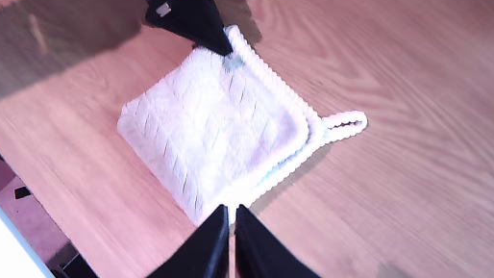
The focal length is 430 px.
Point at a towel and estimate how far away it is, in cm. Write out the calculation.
Location: (221, 131)
Opposite edges: (188, 56), (285, 177)
Size in the image = sqrt((285 - 188)^2 + (177 - 56)^2) = 155 px
Physical size ≈ 14.2 cm
Distance = focal length * physical size / size in the image = 430 * 14.2 / 155 = 39.4 cm
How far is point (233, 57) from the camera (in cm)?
39.6
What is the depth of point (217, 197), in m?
0.359
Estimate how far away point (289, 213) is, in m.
0.363
